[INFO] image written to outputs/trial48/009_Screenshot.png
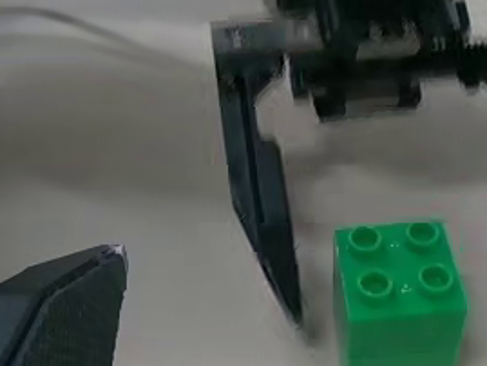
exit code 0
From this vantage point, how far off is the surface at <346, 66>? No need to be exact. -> approx. 22 centimeters
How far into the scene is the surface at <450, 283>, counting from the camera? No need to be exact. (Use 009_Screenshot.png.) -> approx. 18 centimeters
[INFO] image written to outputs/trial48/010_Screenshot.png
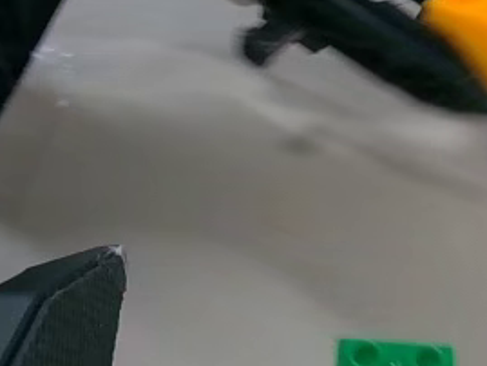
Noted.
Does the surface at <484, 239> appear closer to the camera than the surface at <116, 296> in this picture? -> no
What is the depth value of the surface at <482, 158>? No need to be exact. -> approx. 29 centimeters
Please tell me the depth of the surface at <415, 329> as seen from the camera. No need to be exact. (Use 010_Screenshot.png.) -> approx. 23 centimeters
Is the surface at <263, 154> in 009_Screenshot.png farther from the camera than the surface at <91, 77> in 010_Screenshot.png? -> no
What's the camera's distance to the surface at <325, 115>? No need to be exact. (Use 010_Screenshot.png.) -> approx. 31 centimeters
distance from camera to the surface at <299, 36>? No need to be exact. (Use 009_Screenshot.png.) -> approx. 22 centimeters
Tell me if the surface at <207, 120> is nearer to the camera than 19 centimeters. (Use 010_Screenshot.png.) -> no
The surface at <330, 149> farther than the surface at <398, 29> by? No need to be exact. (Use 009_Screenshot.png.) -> approx. 7 centimeters
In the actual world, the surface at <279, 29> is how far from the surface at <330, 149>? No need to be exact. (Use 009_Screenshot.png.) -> approx. 6 centimeters
